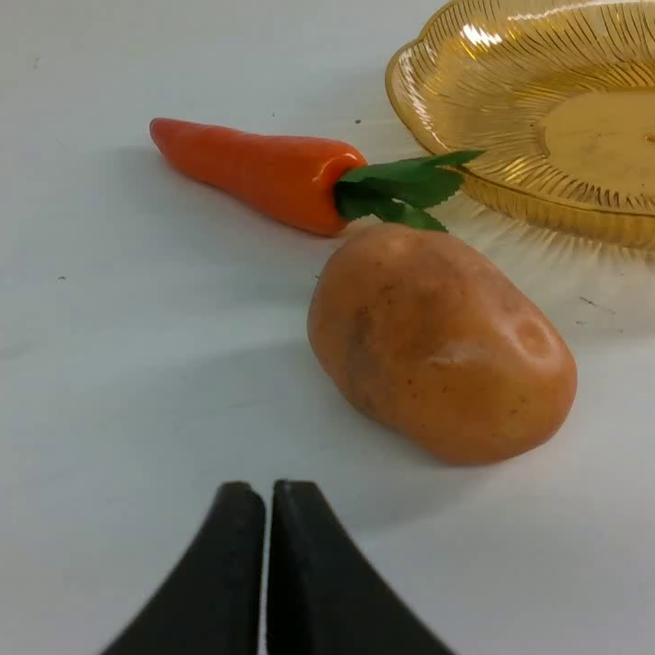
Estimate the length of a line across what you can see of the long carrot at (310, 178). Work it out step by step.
Actual span ≈ 4.0 cm
Edges: (305, 231), (315, 137)
Span in the image = sqrt((315 - 305)^2 + (231 - 137)^2) = 95 px
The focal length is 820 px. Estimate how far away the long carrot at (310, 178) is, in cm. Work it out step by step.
Depth = focal length * actual span / span in the image = 820 * 4.0 / 95 = 34.5 cm
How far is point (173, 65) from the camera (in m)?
0.53
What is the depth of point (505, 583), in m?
0.23
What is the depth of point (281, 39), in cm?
53.9
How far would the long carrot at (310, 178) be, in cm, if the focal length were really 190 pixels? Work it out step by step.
Depth = focal length * actual span / span in the image = 190 * 4.0 / 95 = 8.0 cm
